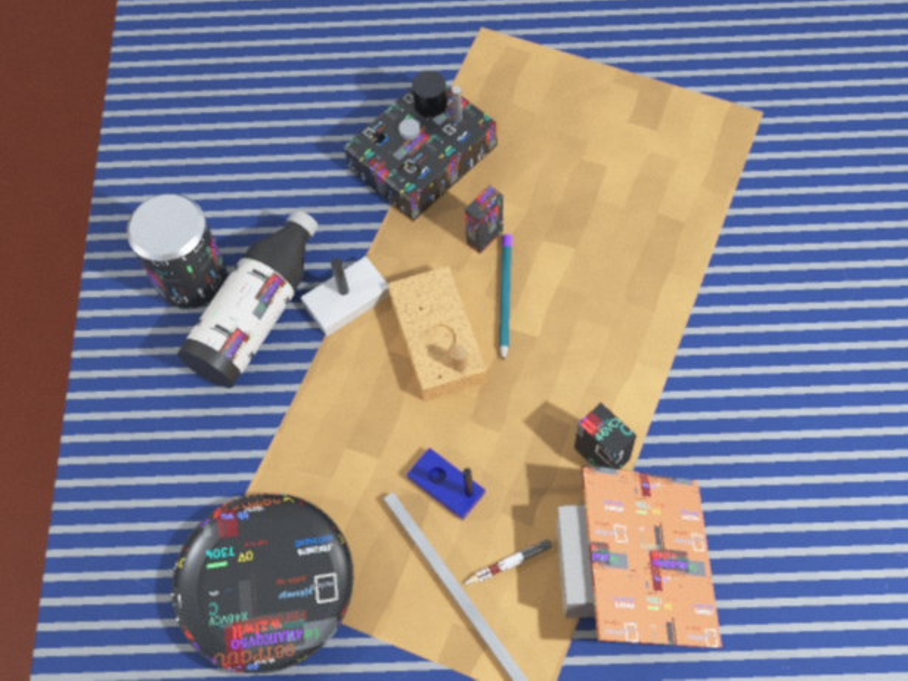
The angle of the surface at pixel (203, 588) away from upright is 88 degrees.
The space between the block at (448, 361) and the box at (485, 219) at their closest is 42 mm.
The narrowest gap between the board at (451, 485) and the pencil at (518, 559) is 50 mm.
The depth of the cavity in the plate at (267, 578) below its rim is 14 mm.
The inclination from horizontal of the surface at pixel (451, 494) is 1 degree.
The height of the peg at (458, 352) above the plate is 28 mm.
